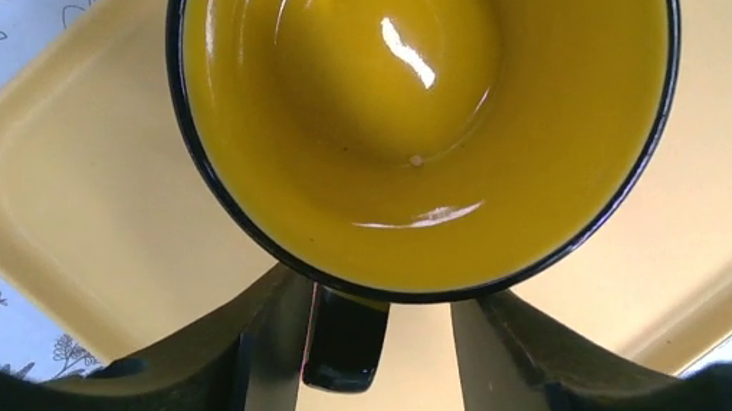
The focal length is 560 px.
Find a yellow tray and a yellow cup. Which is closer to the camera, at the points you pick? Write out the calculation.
Yellow tray: pixel (81, 199), depth ≈ 17.7 cm
Yellow cup: pixel (423, 40), depth ≈ 12.9 cm
Depths: 12.9 < 17.7
Closer to the camera: yellow cup
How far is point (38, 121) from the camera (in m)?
0.169
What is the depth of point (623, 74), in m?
0.104
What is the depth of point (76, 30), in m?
0.159
